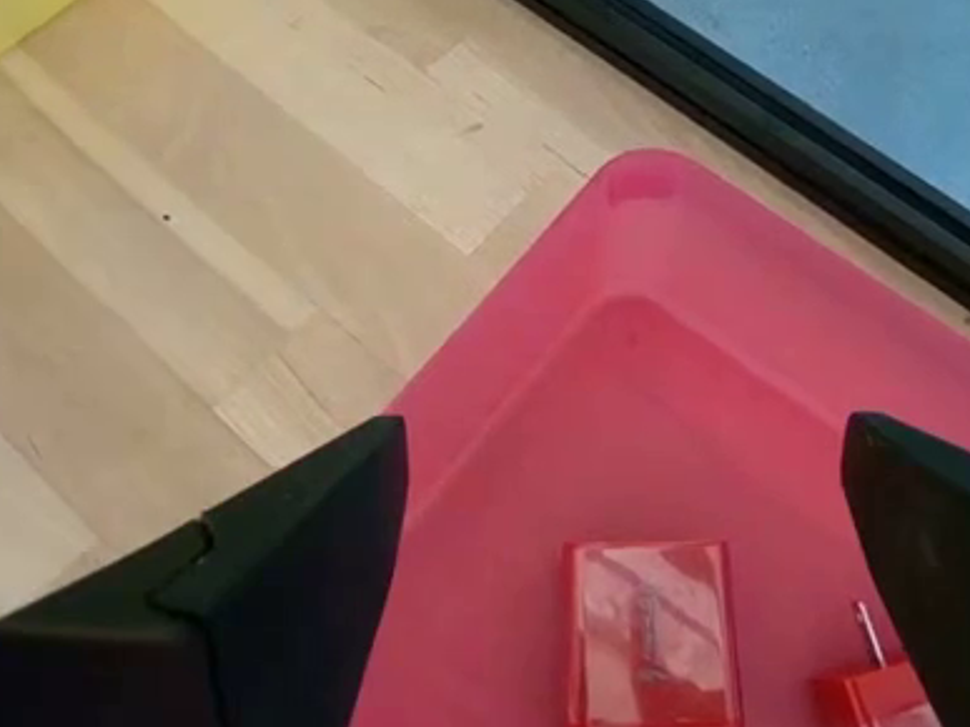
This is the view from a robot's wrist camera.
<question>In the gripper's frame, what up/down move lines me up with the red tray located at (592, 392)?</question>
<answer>down: 2.4 in</answer>
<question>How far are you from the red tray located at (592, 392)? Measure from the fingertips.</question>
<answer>6.1 in</answer>
